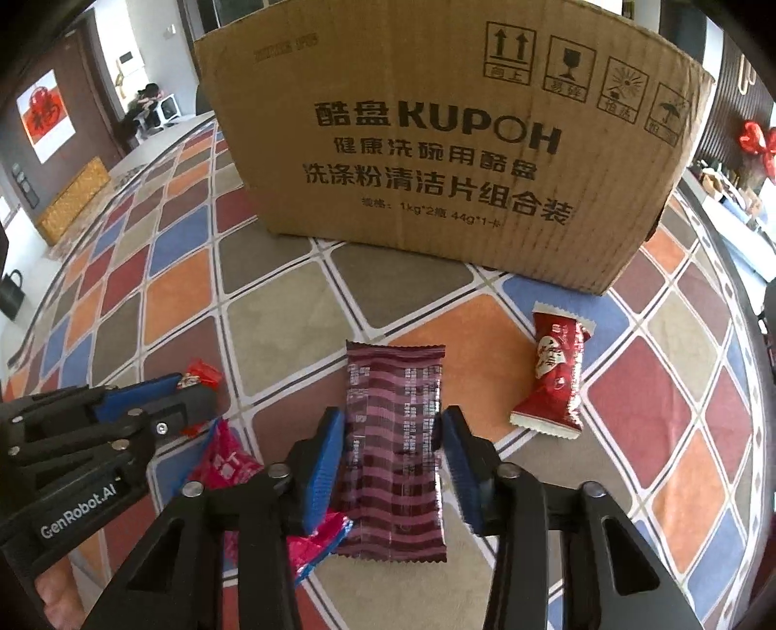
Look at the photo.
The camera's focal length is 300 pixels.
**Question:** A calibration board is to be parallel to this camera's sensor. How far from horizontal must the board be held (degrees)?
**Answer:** 34

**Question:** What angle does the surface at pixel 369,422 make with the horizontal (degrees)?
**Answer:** 3

